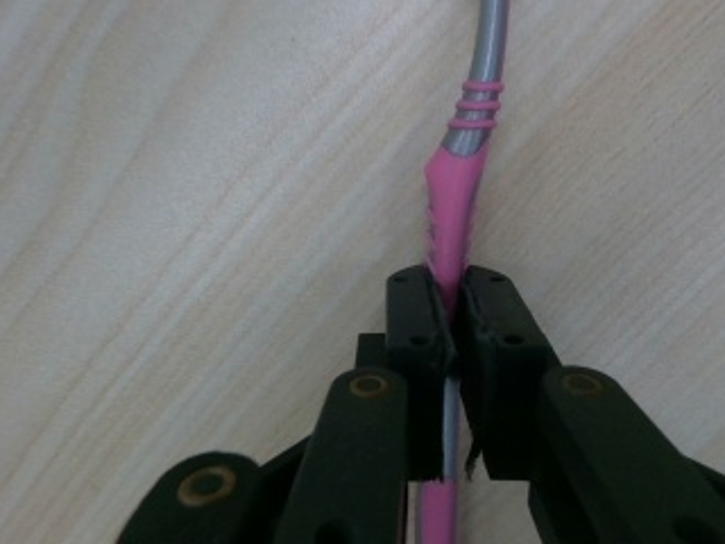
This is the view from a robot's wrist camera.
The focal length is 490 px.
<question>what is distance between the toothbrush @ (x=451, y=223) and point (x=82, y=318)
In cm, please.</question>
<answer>9.1 centimetres</answer>
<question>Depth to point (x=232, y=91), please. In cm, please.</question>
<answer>10.9 centimetres</answer>
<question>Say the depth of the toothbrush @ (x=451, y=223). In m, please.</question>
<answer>0.093 metres</answer>
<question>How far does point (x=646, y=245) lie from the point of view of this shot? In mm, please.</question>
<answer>106 millimetres</answer>
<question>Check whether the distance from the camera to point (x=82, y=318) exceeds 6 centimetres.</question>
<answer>Yes</answer>
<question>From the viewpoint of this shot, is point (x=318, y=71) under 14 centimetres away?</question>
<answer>Yes</answer>
